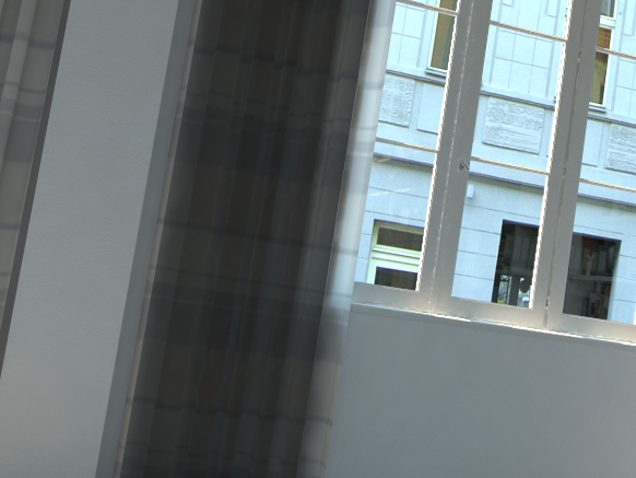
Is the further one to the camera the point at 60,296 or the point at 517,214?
the point at 517,214

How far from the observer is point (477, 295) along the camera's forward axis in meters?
4.14

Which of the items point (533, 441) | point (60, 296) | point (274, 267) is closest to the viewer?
point (60, 296)

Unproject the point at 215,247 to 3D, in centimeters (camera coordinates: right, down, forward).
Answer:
(-39, 3, 373)

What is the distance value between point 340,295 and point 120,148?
1.02 meters

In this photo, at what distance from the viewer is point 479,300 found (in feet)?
13.6

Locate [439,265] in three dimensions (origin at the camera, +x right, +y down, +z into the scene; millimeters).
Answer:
(513, 110, 4071)

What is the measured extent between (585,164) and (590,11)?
695 millimetres

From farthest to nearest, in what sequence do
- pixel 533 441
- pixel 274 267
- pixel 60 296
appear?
pixel 533 441 → pixel 274 267 → pixel 60 296

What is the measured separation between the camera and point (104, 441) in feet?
11.9

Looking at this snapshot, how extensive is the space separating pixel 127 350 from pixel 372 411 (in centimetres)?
99

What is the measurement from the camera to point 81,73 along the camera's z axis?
11.5 feet

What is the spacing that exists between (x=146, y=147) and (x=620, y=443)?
2374 millimetres

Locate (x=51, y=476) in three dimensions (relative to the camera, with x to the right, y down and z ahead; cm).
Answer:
(-92, 82, 347)

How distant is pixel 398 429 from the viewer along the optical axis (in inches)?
155

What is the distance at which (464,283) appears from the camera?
4.12 meters

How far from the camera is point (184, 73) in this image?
3.61m

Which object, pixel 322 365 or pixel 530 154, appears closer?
pixel 322 365

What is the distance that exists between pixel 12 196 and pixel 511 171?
6.73 ft

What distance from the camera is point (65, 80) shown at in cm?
348

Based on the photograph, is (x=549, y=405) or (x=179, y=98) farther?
(x=549, y=405)

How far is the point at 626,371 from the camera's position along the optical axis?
13.8 feet

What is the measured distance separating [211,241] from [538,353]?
147cm
